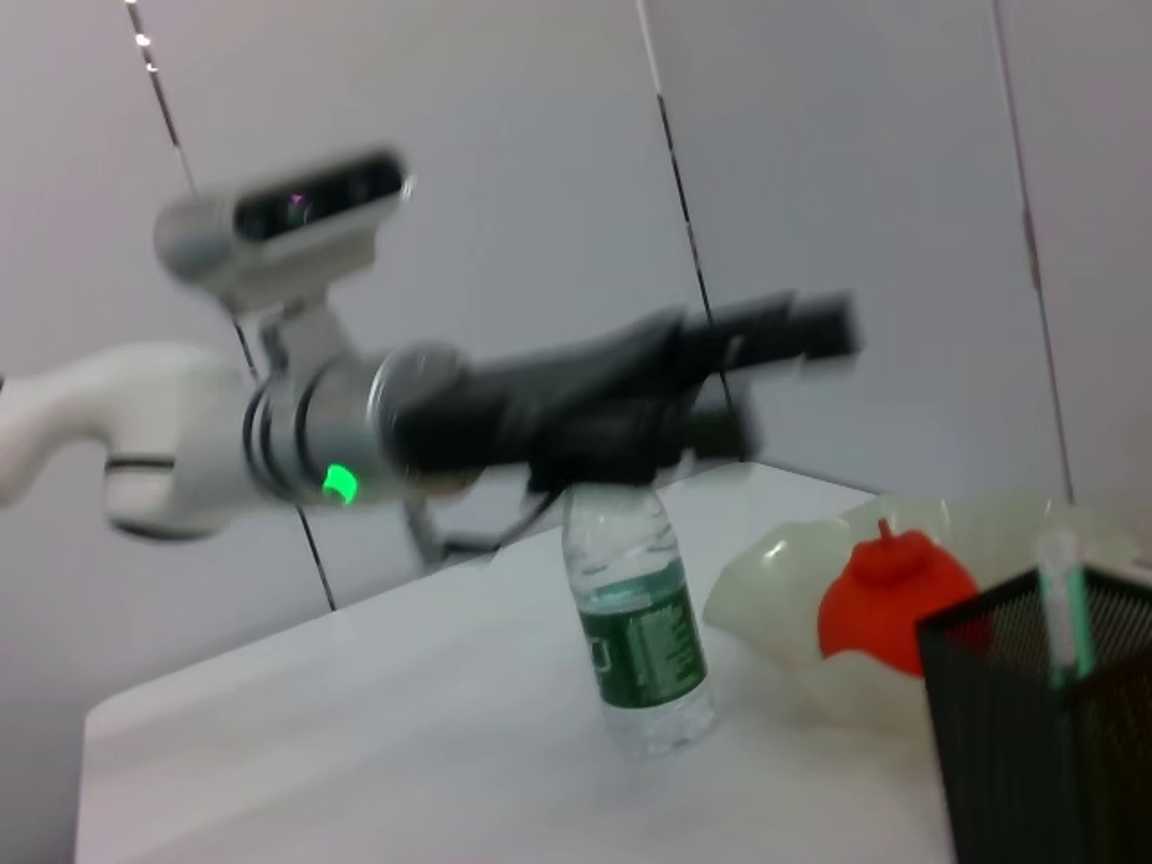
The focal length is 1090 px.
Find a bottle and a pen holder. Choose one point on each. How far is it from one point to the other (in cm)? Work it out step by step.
Bottle: pixel (639, 621), depth ≈ 54.7 cm
Pen holder: pixel (1053, 738), depth ≈ 34.8 cm
Gap in the image plane ≈ 12.1 cm
Depth gap = 54.7 - 34.8 = 19.9 cm
Distance = √(gap in the image plane² + depth gap²) = √(12.1² + 19.9²) = 23.3 cm
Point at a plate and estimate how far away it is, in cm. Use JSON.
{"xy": [792, 576], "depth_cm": 64.9}
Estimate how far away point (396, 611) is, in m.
0.87
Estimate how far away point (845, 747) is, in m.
0.54
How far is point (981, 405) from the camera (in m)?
0.71
